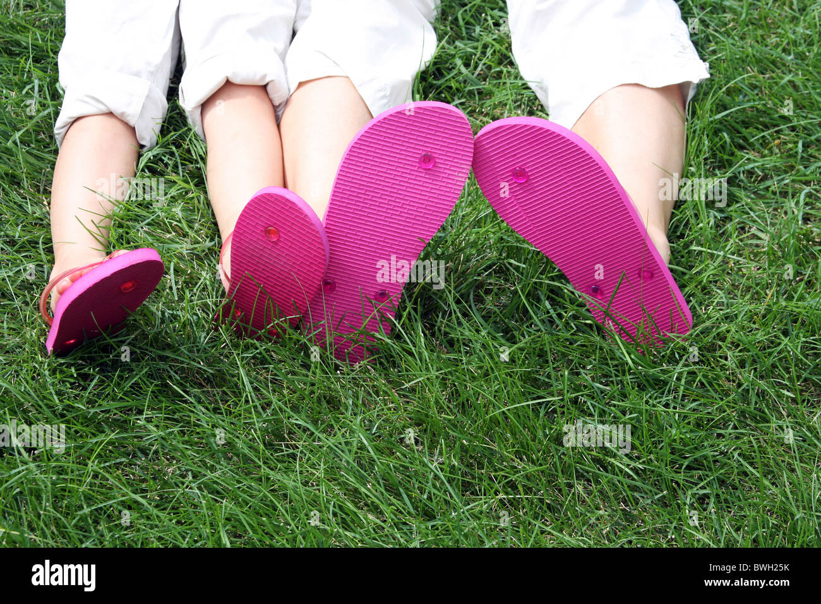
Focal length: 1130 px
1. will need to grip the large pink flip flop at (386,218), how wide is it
About 9.6 cm
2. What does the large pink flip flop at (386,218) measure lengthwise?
About 23.5 cm
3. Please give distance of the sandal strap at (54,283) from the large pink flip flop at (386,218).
About 30.5 cm
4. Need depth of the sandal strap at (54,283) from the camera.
About 102.0 cm
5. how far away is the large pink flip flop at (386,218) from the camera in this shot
About 99.7 cm
